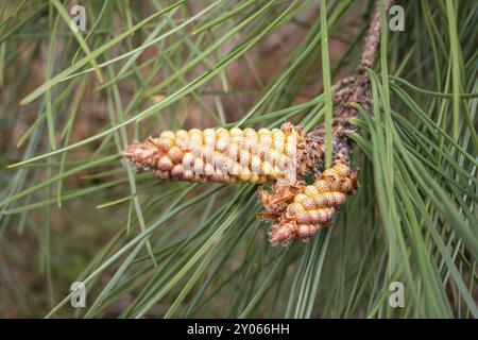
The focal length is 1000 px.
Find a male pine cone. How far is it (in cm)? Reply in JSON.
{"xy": [227, 155], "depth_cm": 25.3}
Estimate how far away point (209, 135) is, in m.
0.25
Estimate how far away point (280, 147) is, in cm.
26.2
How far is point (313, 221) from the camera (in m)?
0.26
